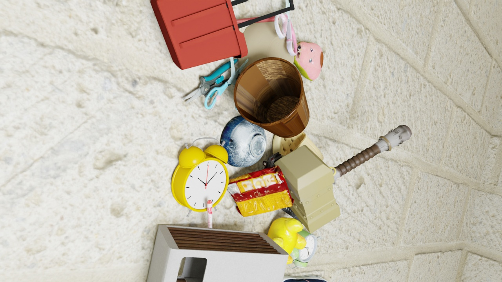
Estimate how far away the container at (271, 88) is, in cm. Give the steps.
Edge pixels: (278, 57), (278, 136)
Actual span ≈ 16.1 cm
Span in pixels = 136 − 57 = 79 px
Focal length ≈ 360 px
Depth = focal length × actual span / span in pixels = 360 × 16.1 / 79 = 73.4 cm
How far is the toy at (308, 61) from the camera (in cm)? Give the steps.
Edge pixels: (308, 42), (308, 79)
Actual span ≈ 8.9 cm
Span in pixels = 79 − 42 = 37 px
Depth = focal length × actual span / span in pixels = 360 × 8.9 / 37 = 86.6 cm
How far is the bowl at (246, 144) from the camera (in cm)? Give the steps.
Edge pixels: (240, 115), (240, 167)
Actual span ≈ 11.0 cm
Span in pixels = 167 − 115 = 52 px
Depth = focal length × actual span / span in pixels = 360 × 11.0 / 52 = 76.2 cm
